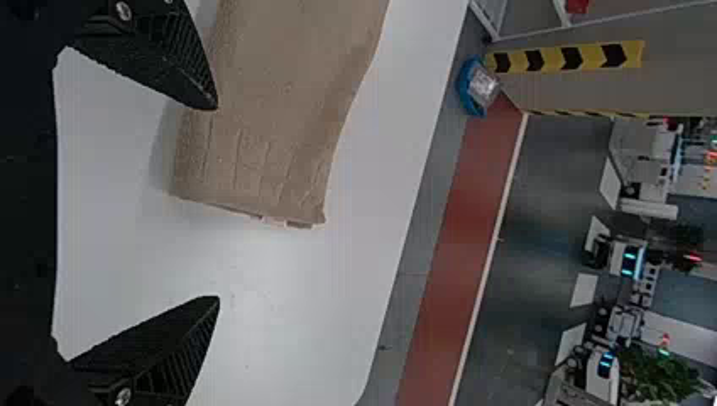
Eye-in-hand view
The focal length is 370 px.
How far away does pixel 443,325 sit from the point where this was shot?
About 99.8in.
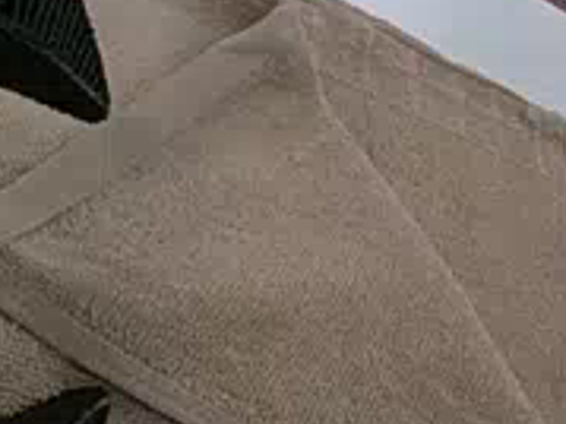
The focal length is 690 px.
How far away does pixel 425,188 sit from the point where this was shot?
About 12.7in.
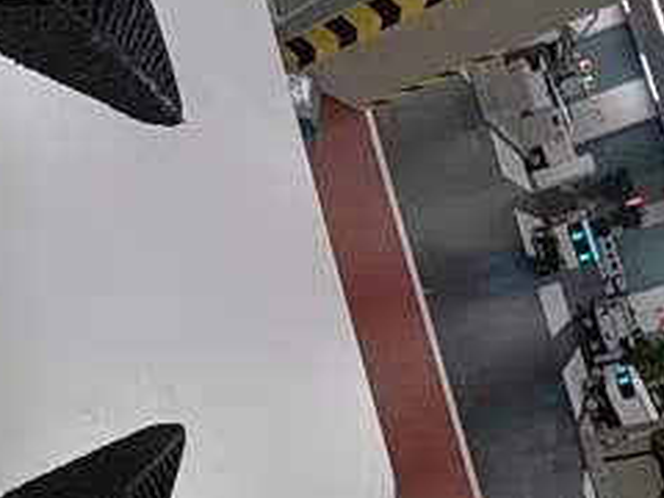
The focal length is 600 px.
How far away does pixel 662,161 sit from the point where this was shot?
About 357.6in.
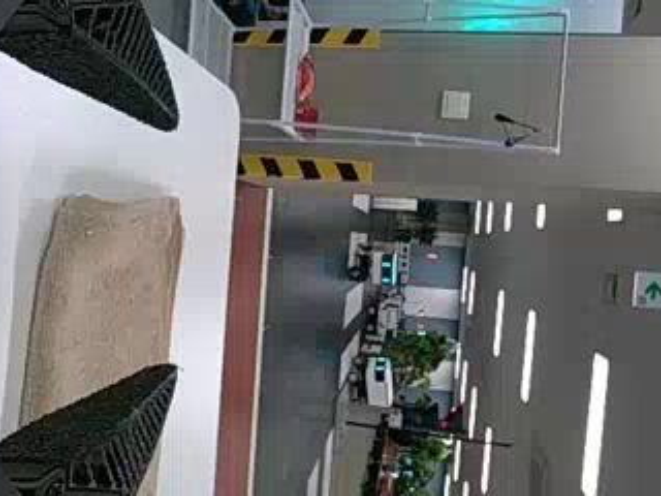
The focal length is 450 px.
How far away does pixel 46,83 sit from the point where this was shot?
About 12.1in.
